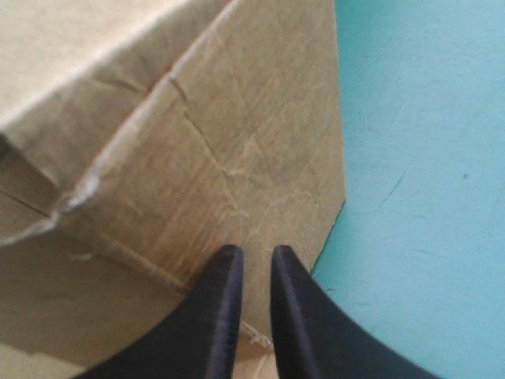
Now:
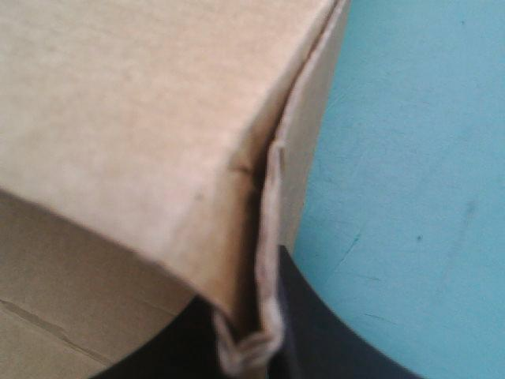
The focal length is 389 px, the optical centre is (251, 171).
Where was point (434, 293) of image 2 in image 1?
[483, 227]
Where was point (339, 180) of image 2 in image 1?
[381, 128]
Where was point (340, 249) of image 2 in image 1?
[383, 190]
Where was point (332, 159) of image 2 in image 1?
[373, 110]
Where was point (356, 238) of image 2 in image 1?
[399, 180]
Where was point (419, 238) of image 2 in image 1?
[465, 176]
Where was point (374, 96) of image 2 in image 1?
[413, 52]
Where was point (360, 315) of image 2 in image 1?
[406, 251]
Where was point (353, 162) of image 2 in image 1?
[394, 111]
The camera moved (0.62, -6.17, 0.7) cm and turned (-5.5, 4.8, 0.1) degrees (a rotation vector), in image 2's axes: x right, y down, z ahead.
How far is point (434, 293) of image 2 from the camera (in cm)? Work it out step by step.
Same point in image 1: (483, 227)
Lens distortion: small
Without the rotation = (483, 227) rotated by (5.5, -4.8, -0.1) degrees = (439, 187)
Shift in y = 187 - 293 = -106 px
Pixels from centre = 187 - 171 = 16 px
Depth = (focal length * move down - pixels from centre * move ahead) / shift = (389 * (-6.17) - 16 * 0.7) / (-106) = (-2400.13 - 11.2) / (-106) = -2411.33 / (-106) = 22.7 cm
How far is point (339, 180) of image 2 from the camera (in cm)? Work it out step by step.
Same point in image 1: (381, 128)
Lens distortion: small
Without the rotation = (381, 128) rotated by (5.5, -4.8, -0.1) degrees = (347, 91)
Shift in y = 91 - 180 = -89 px
Pixels from centre = 91 - 171 = -80 px
Depth = (focal length * move down - pixels from centre * move ahead) / shift = (389 * (-6.17) - (-80) * 0.7) / (-89) = (-2400.13 - (-56)) / (-89) = -2344.13 / (-89) = 26.3 cm
